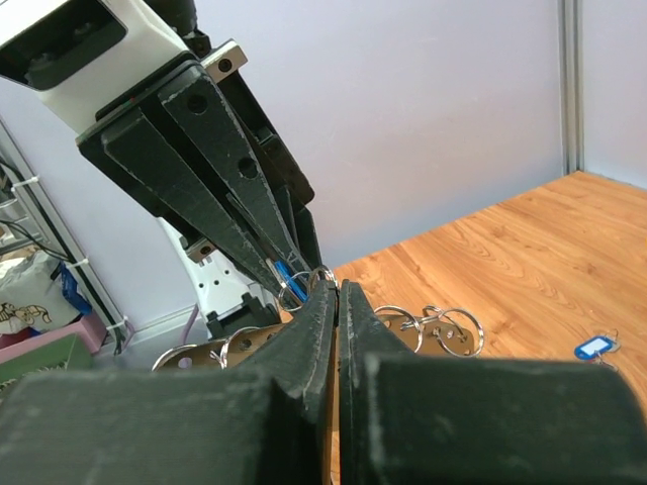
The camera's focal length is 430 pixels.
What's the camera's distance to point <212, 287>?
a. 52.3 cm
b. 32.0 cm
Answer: a
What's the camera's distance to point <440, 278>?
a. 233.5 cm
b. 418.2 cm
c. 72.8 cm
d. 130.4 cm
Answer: c
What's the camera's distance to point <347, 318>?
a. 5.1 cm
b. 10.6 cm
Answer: b
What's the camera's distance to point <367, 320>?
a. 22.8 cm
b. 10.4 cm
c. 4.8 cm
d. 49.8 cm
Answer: b
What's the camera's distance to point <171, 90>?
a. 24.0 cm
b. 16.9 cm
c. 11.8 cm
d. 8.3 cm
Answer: b
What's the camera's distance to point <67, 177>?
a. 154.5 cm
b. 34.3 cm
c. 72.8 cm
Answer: c
